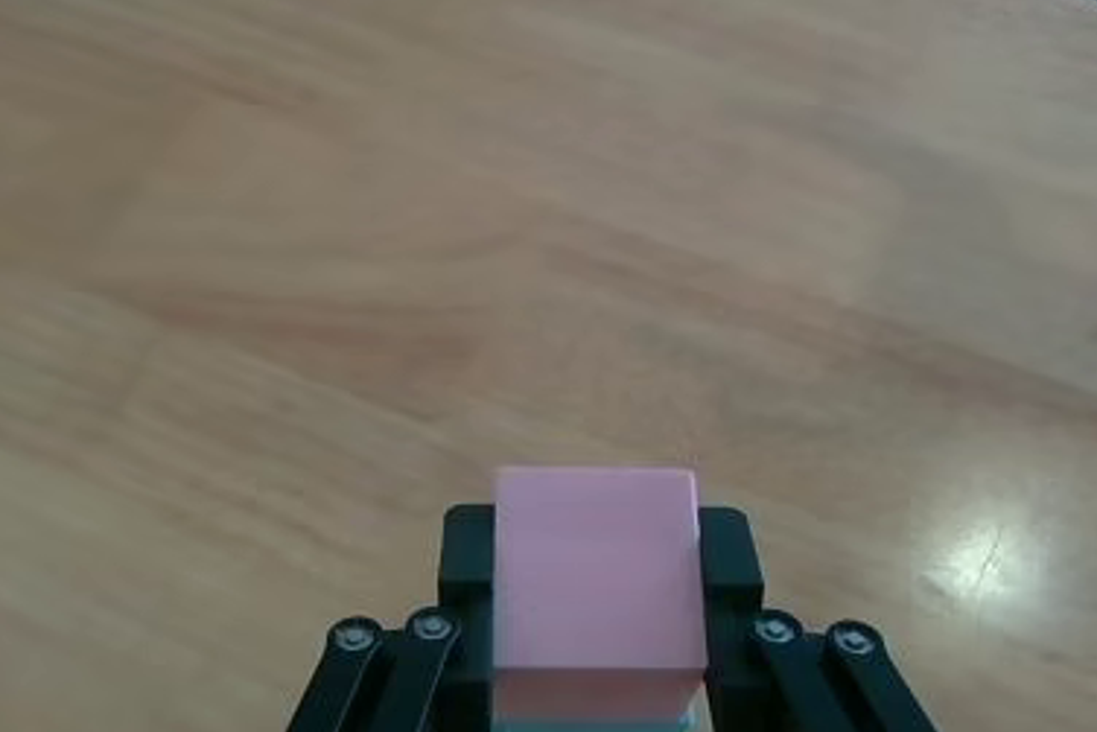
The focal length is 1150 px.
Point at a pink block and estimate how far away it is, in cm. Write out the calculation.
Pixel: (599, 602)
Opposite edges: (599, 470), (599, 718)
Apparent size = 718 − 470 = 248 px
Physical size ≈ 3.5 cm
Distance from the camera = focal length × physical size / apparent size = 1150 × 3.5 / 248 = 16.2 cm
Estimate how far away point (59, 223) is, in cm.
30.6
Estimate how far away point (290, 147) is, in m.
0.327
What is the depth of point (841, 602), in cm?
25.6
